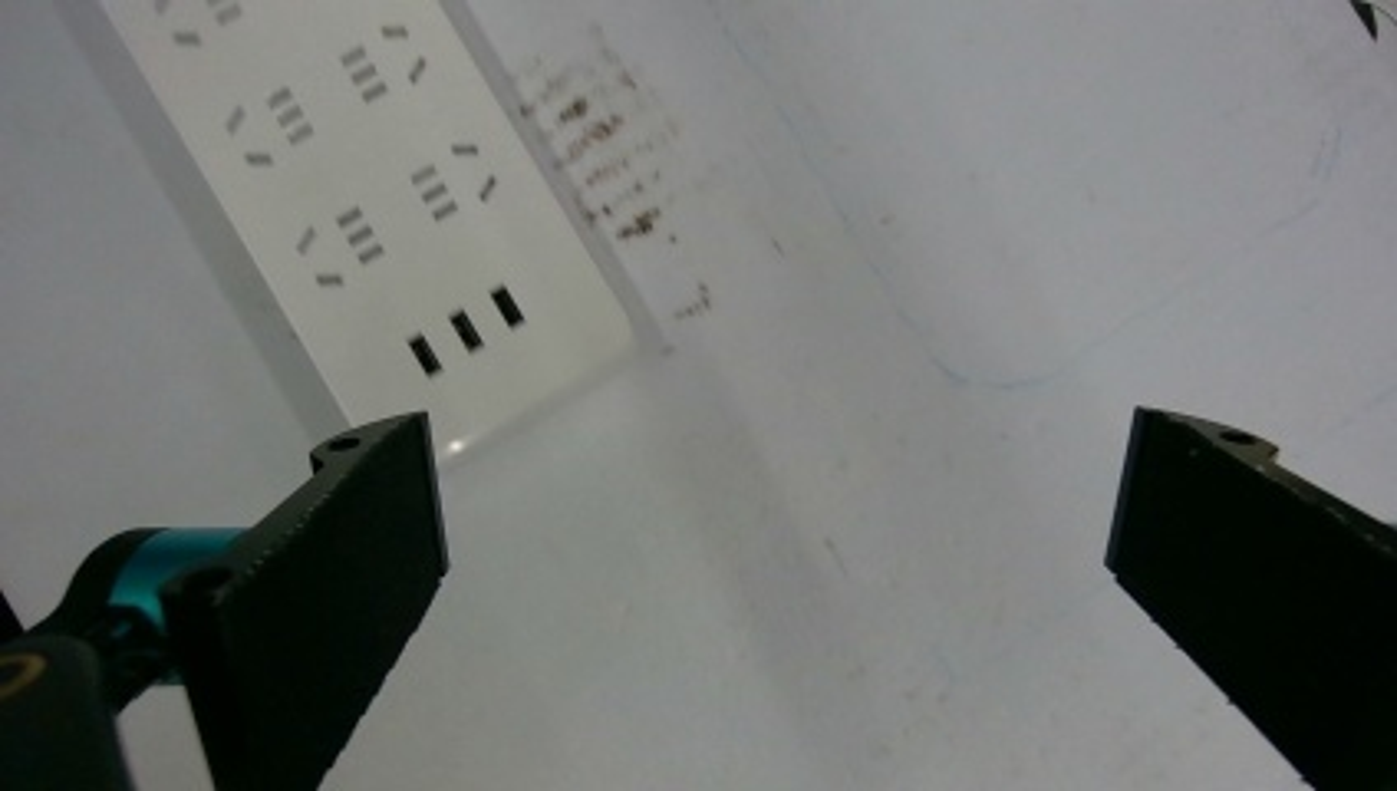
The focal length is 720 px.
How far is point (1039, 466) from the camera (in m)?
0.245
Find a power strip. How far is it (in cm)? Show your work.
Location: (403, 229)
Opposite edges: (245, 250), (496, 98)
Apparent size = √((496 − 245)² + (250 − 98)²) = 293 px
Real size ≈ 8.7 cm
Distance = focal length × real size ÷ apparent size = 720 × 8.7 ÷ 293 = 21.4 cm
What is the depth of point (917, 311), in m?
0.245
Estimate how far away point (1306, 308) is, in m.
0.251
